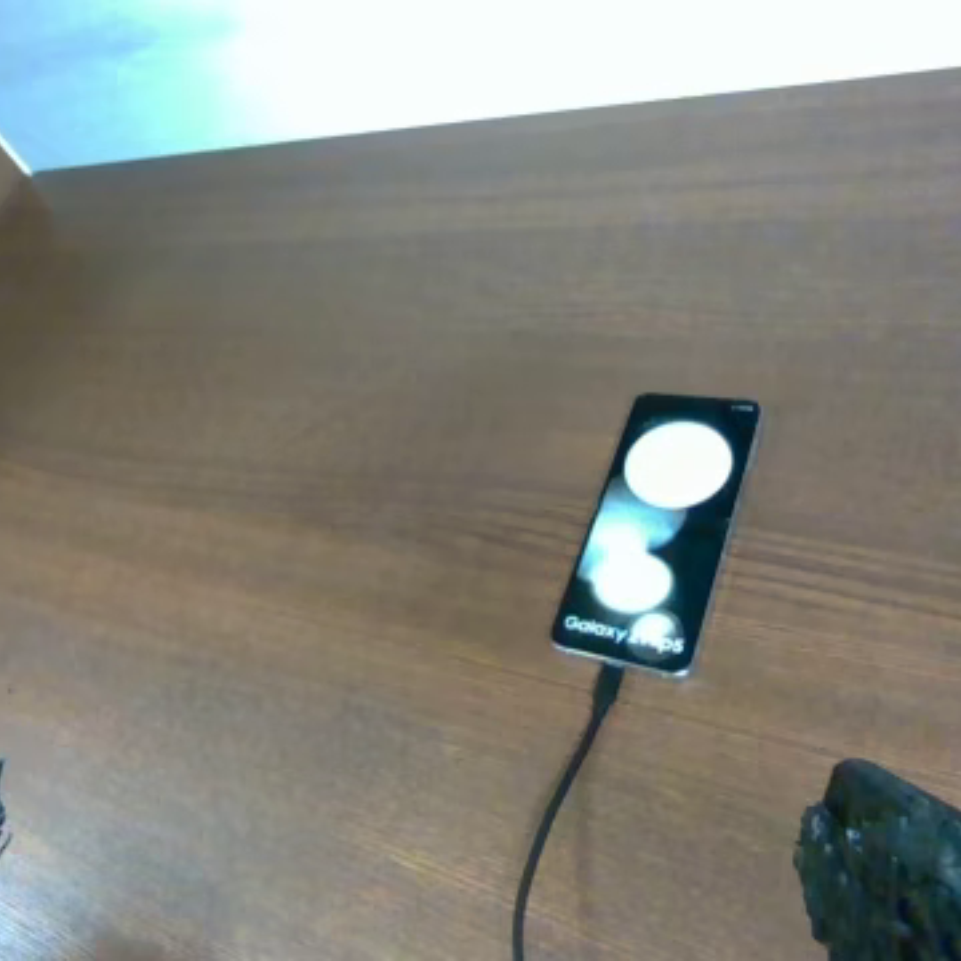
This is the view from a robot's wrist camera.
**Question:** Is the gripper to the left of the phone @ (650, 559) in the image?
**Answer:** yes

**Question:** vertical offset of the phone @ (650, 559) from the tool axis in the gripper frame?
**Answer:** 5.9 in down

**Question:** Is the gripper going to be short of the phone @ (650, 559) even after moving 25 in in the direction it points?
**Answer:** no

